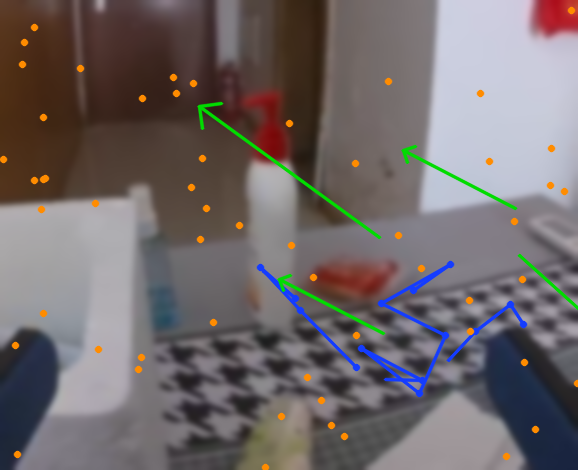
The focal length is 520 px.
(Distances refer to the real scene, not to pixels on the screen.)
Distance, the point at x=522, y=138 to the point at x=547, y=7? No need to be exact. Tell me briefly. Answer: Around 0.44 m.
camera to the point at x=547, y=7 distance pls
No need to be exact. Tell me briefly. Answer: 1.34 m, roughly.
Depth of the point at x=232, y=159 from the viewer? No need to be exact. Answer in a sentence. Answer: I'd estimate 3.04 m.
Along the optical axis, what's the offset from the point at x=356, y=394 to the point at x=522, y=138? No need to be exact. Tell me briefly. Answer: Around 1.21 m, I think.
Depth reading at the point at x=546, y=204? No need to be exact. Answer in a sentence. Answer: Its depth is about 0.69 m.
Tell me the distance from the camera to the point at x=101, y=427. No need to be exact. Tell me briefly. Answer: 0.15 m.
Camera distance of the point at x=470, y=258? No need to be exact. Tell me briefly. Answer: 0.56 m or so.
